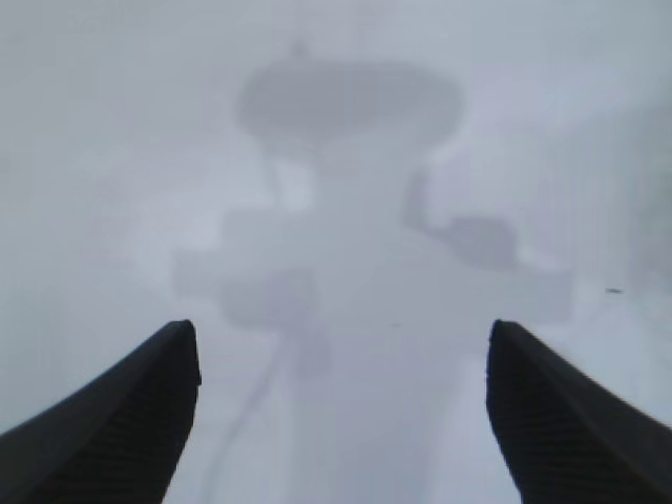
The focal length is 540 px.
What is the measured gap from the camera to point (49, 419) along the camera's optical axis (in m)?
0.081

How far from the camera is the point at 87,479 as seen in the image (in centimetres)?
7.4

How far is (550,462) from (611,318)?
5.94 inches

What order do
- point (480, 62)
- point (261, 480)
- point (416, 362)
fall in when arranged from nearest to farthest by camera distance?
point (480, 62) < point (416, 362) < point (261, 480)

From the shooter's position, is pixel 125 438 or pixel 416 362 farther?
pixel 416 362

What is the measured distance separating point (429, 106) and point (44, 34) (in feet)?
0.569

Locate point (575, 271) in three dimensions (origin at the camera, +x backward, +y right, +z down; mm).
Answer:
(-222, 95, 14)

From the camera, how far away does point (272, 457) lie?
0.260 metres

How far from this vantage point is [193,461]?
26.8 centimetres

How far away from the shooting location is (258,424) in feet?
0.849

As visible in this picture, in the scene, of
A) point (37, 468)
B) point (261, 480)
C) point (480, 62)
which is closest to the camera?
point (37, 468)

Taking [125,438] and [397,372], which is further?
[397,372]

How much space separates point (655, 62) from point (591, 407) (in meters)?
0.171

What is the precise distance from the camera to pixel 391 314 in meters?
0.239

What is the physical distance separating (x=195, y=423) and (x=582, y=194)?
0.204 metres

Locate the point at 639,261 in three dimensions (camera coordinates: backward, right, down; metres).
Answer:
(-0.218, 0.118, 0.010)

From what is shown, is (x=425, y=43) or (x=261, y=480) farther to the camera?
(x=261, y=480)

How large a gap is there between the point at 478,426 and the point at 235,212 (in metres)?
0.143

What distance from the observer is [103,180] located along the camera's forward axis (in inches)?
9.86

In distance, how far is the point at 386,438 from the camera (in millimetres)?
249

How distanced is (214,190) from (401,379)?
0.119m

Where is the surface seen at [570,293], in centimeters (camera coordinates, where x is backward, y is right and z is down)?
(-22.4, 9.4, 2.3)

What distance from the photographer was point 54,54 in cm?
24.4
